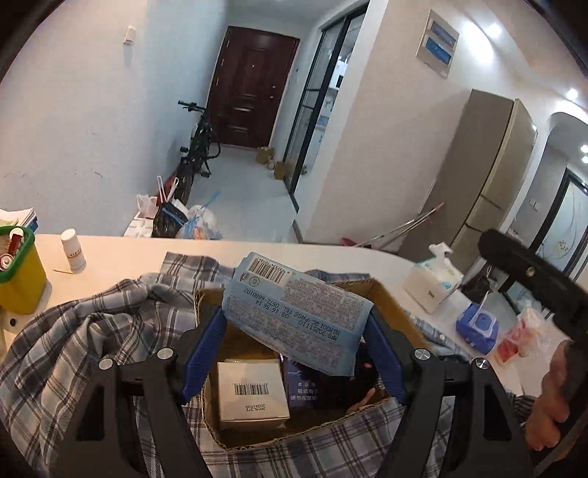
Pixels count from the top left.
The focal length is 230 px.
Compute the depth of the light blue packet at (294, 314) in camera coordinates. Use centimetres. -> It's roughly 10.4 centimetres from the lens.
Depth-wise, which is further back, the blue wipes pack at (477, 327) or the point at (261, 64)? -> Probably the point at (261, 64).
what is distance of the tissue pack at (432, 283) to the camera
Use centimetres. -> Around 37.3 centimetres.
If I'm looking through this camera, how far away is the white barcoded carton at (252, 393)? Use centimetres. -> The camera is 13.9 centimetres from the white barcoded carton at (252, 393).
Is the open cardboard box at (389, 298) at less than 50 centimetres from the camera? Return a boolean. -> true
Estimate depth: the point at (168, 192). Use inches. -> Close to 50.2 inches.
